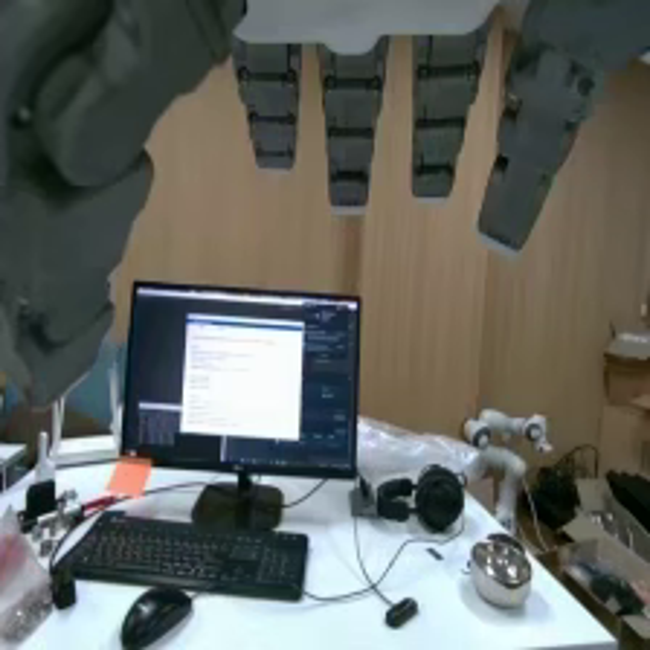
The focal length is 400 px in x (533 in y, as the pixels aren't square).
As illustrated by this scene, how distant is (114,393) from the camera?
1.160 metres

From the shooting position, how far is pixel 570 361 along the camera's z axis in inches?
114.96

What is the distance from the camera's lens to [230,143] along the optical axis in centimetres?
249.8

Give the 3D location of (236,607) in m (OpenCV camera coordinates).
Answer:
(-0.156, 0.360, 0.663)

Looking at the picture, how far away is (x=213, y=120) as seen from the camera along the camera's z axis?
248.3 centimetres

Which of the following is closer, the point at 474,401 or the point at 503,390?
the point at 474,401

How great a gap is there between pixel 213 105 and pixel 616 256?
2.995 m

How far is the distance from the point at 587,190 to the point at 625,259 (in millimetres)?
499

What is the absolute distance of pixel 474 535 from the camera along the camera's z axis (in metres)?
0.922

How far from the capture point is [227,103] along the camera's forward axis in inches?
97.95

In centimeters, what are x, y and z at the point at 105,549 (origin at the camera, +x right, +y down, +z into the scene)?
(-42.3, 32.3, 74.7)

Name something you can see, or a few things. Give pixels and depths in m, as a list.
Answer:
- mouse [155,619]: 0.593 m
- keyboard [190,555]: 0.748 m
- lit monitor [242,381]: 0.926 m
- white desk [340,616]: 0.661 m
- shiny round pot [500,573]: 0.721 m

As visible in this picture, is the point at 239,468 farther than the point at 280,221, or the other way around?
the point at 280,221

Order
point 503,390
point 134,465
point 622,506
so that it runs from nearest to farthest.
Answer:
point 134,465
point 622,506
point 503,390

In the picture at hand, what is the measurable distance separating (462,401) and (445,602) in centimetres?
197.1

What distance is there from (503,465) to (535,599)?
190.4 cm

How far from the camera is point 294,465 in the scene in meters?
0.915

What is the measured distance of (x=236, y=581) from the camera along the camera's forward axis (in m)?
0.699
